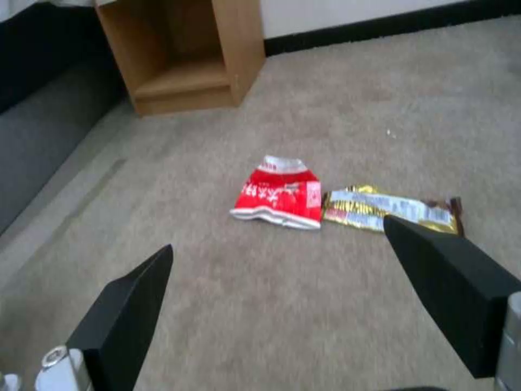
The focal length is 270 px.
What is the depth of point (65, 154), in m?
0.83
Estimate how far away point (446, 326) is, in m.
0.09
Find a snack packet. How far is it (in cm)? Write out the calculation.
Pixel: (281, 193)
Edges: (243, 185), (320, 197)
Span in pixels = sqrt((320 - 243)^2 + (197 - 185)^2) = 78 px
Actual span: about 14.5 cm
Depth = focal length * actual span / span in pixels = 270 * 14.5 / 78 = 50.2 cm
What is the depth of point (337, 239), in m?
0.41
